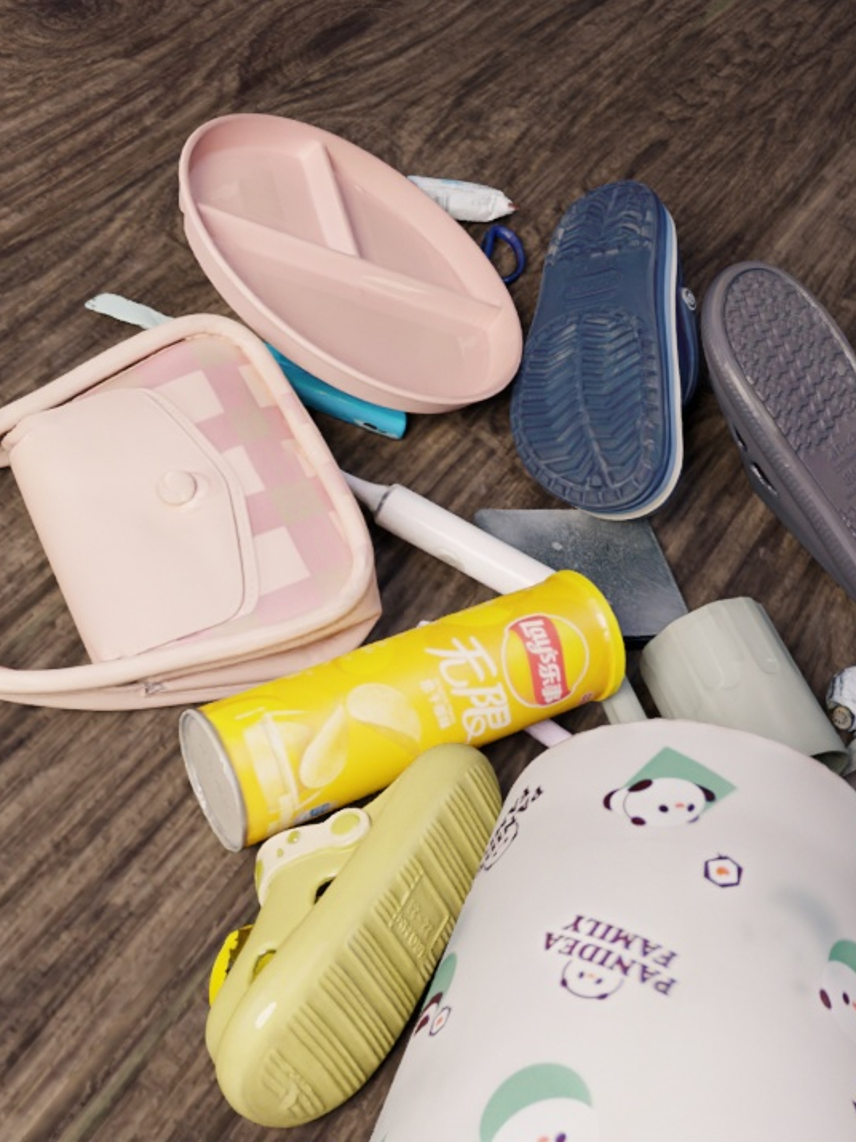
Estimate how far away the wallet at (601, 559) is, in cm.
86.6
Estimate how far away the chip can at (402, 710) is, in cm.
71.6
